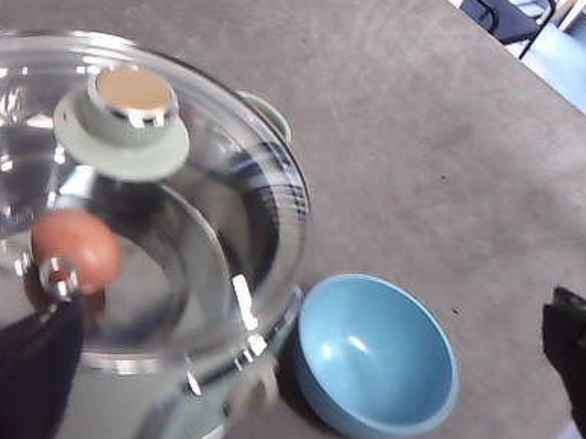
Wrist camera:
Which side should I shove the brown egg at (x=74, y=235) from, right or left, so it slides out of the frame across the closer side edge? right
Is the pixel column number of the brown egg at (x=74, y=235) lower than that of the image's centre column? yes
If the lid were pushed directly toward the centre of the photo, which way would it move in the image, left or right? right
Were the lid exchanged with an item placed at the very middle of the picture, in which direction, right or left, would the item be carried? left
